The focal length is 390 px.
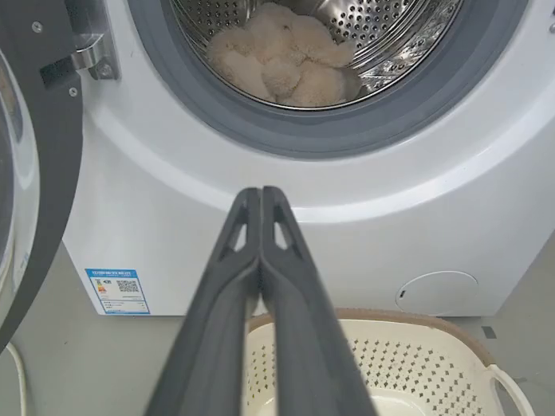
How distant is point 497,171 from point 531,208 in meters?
0.08

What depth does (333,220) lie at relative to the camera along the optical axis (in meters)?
0.46

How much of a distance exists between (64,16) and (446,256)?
0.49m

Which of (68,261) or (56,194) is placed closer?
(56,194)

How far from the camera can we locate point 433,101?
0.38 m

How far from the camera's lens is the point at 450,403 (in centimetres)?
49.5

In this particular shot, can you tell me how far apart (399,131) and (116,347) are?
0.51 m

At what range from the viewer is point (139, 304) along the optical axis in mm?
579

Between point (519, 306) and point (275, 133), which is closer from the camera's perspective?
point (275, 133)

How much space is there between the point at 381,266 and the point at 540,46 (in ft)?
1.00

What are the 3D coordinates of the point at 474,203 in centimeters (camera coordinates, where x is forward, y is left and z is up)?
(44.6, -22.4, 0.5)

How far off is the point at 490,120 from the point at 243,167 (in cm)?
26.5

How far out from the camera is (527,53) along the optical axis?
347 millimetres

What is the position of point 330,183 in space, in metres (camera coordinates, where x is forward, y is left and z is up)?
(0.449, -0.059, 0.028)

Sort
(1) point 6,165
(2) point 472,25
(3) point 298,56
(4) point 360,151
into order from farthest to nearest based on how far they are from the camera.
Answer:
1. (3) point 298,56
2. (4) point 360,151
3. (2) point 472,25
4. (1) point 6,165

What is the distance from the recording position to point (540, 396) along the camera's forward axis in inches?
21.98

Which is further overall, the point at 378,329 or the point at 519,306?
the point at 519,306

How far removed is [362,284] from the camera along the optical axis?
0.55 metres

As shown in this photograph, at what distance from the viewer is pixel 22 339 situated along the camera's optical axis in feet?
1.96

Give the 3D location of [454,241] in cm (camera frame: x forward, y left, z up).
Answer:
(48.9, -21.8, -4.2)

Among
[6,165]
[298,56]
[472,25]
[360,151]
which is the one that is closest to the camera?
[6,165]

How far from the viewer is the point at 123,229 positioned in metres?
0.47

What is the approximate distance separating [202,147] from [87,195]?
14.4 cm
